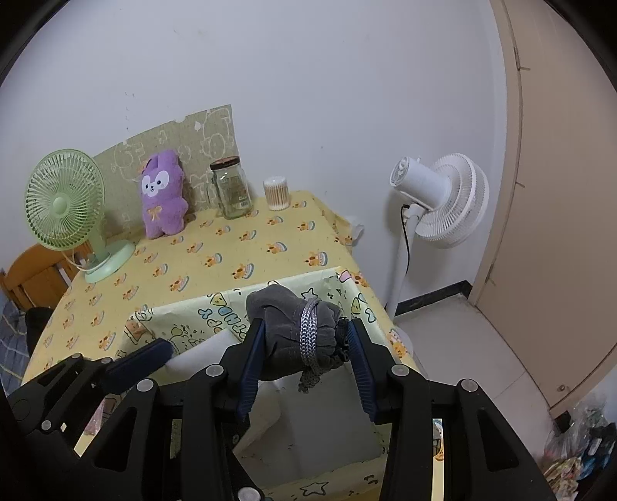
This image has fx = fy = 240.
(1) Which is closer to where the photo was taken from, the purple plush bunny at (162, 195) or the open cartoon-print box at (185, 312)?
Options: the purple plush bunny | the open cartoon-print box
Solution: the open cartoon-print box
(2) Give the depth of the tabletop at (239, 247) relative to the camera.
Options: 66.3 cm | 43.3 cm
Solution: 43.3 cm
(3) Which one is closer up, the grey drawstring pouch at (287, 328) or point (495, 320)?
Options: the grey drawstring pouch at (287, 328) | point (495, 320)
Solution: the grey drawstring pouch at (287, 328)
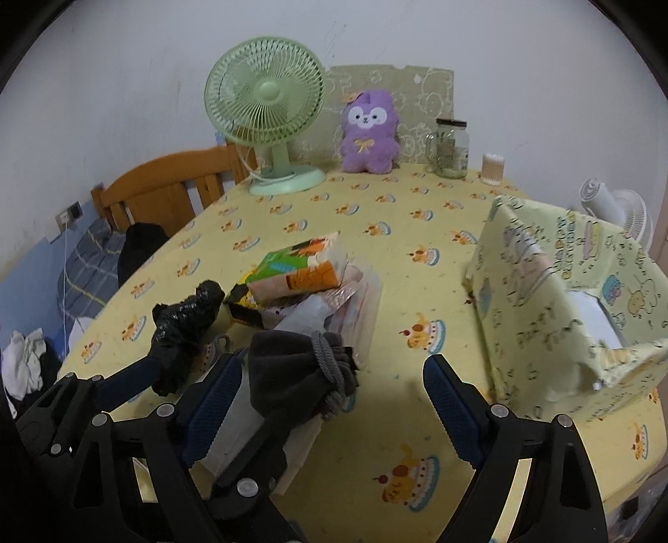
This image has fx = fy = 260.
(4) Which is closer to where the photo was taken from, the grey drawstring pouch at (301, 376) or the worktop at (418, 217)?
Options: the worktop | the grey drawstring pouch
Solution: the grey drawstring pouch
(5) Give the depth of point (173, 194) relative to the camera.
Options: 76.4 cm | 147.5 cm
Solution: 76.4 cm
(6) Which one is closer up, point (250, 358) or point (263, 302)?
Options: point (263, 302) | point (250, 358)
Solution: point (250, 358)
